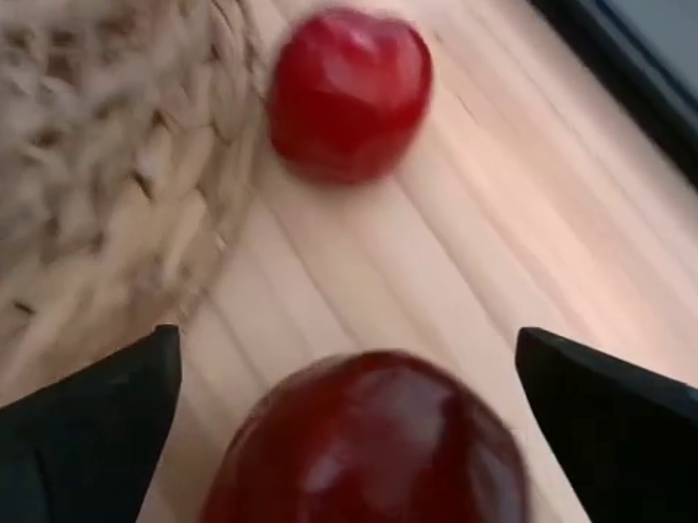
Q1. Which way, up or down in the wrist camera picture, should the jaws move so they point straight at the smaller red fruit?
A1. Up

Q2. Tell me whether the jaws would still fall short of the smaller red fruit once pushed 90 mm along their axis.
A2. Nope

